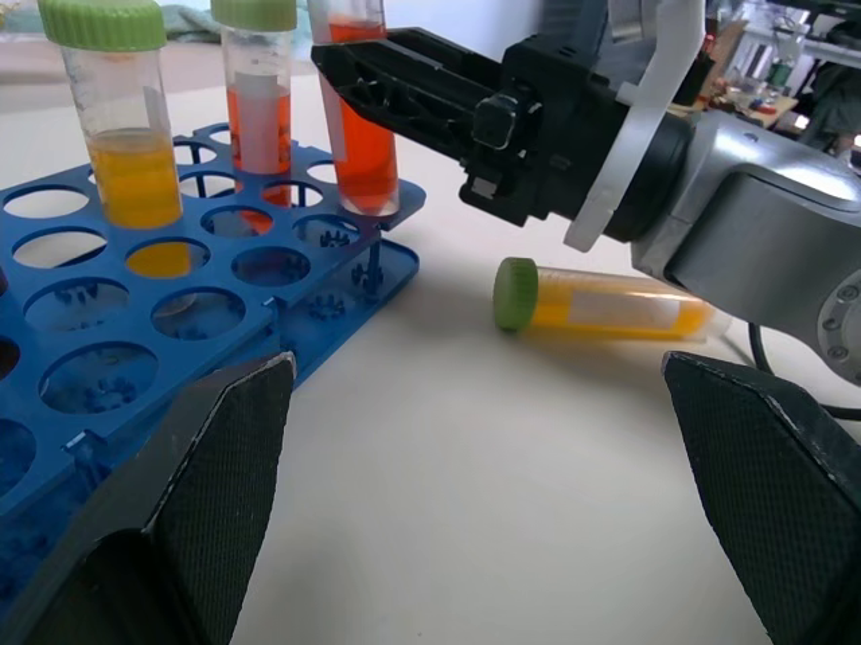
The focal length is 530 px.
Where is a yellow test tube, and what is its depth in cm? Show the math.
Position in the image: (606, 297)
Edge pixels: (492, 291), (705, 327)
Span in pixels = sqrt((705 - 492)**2 + (327 - 291)**2) = 216 px
True span ~ 10.9 cm
Depth = focal length * true span / span in pixels = 530 * 10.9 / 216 = 26.7 cm
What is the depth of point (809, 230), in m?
0.160
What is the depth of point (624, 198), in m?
0.180
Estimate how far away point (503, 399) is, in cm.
21.2
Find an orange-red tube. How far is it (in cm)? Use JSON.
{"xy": [257, 100], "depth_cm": 23.5}
